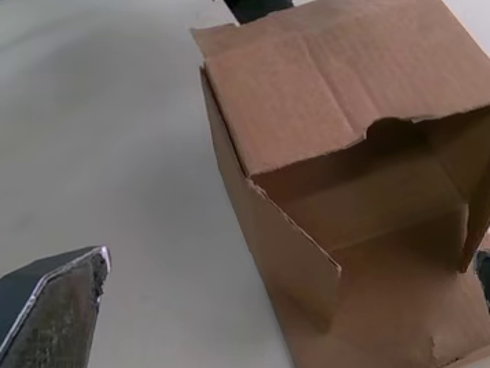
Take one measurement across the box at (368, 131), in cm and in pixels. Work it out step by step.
Physical size ≈ 16.5 cm
Opposite edges: (319, 0), (454, 363)
Apparent size = √((454 − 319)² + (363 − 0)²) = 387 px
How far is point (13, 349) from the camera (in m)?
0.065
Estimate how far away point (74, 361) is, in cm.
8.5
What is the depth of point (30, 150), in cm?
29.8
